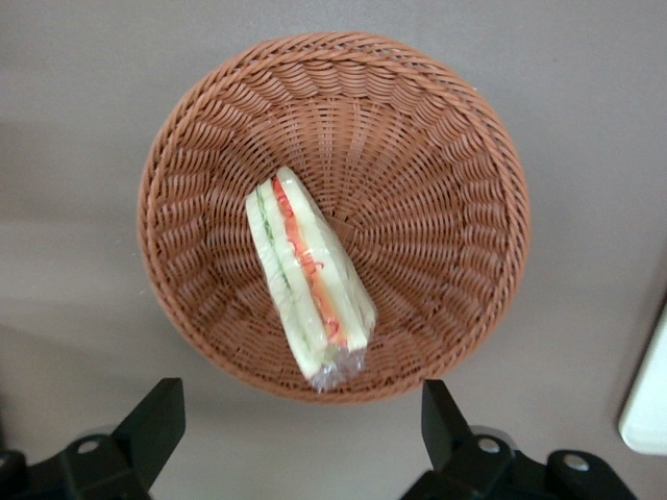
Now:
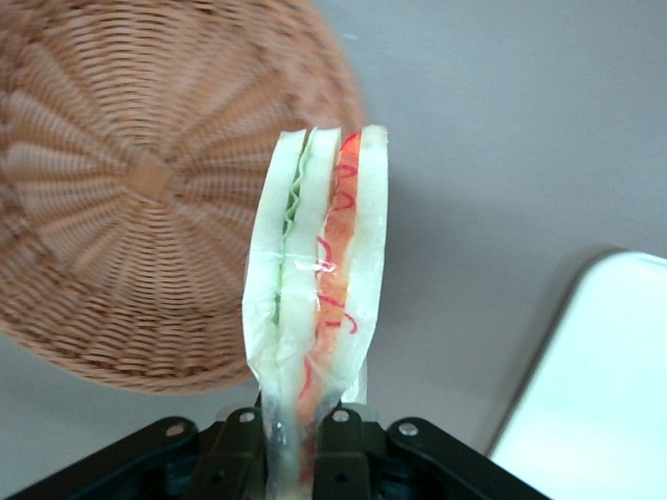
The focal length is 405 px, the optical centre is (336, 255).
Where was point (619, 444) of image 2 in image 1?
out of view
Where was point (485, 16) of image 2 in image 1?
[585, 48]
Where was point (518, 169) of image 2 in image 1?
[626, 163]
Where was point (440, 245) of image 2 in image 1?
[565, 237]
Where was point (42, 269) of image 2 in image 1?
[246, 322]
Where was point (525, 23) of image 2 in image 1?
[621, 45]
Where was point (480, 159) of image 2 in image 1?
[593, 162]
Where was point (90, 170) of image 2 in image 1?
hidden
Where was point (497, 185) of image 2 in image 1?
[609, 180]
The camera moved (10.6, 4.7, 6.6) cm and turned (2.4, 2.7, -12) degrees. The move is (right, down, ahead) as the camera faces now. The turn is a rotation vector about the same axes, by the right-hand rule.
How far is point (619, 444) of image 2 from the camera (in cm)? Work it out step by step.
In image 1: out of view, so can't triangulate
Estimated depth ≈ 34.3 cm
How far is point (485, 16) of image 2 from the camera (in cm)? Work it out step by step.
In image 1: (585, 48)
Lens distortion: small
With the camera's turn undone = (585, 48) rotated by (-2.4, -2.7, 12) degrees = (589, 126)
Disparity in y = 126 - 16 = 110 px
Pixels from centre = 126 - 255 = -129 px
Depth = (focal length * move down - pixels from centre * move ahead) / disparity = (405 * 4.7 - (-129) * 6.6) / 110 = (1903.5 - (-851.4)) / 110 = 2754.9 / 110 = 25.0 cm
